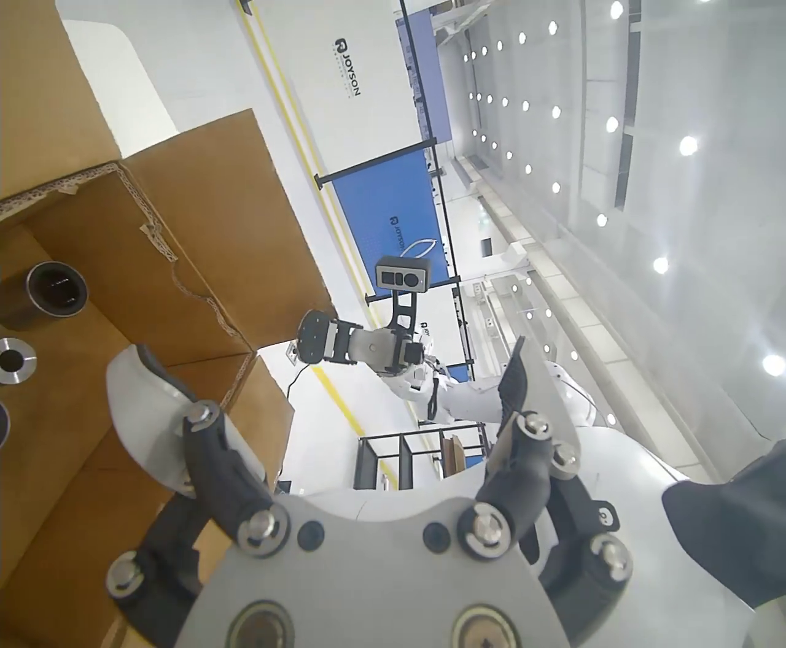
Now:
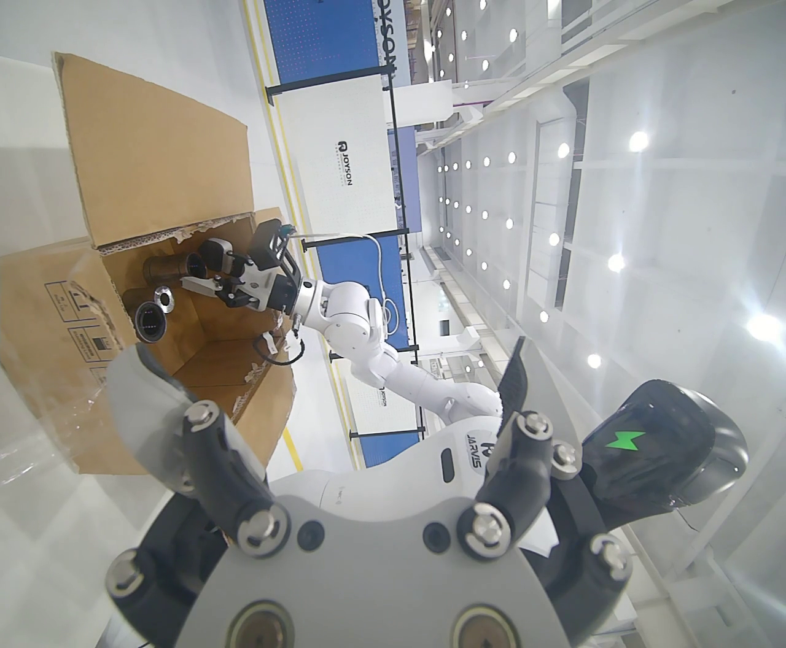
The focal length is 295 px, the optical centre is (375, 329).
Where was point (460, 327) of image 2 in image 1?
[504, 244]
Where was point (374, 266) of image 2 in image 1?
[400, 190]
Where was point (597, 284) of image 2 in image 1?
[668, 175]
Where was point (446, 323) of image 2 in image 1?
[487, 241]
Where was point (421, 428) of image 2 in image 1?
[470, 361]
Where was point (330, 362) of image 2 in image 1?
[367, 306]
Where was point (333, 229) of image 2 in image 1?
[347, 154]
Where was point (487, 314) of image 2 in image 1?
[534, 225]
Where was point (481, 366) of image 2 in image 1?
[530, 284]
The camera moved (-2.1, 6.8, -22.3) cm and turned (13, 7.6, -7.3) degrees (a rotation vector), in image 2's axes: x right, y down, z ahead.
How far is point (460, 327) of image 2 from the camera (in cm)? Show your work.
Match in image 1: (504, 244)
Lens distortion: small
Corrected for the turn = (504, 244) rotated by (-13, -7.6, 7.3) degrees = (461, 329)
Disparity in y = 329 - 327 = 2 px, too small to triangulate
Estimated depth ~ 814.1 cm
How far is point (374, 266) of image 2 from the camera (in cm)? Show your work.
Match in image 1: (400, 190)
Lens distortion: small
Corrected for the turn = (400, 190) rotated by (-13, -7.6, 7.3) degrees = (372, 267)
Disparity in x = 372 - 374 = -2 px, too small to triangulate
Estimated depth ~ 316.1 cm
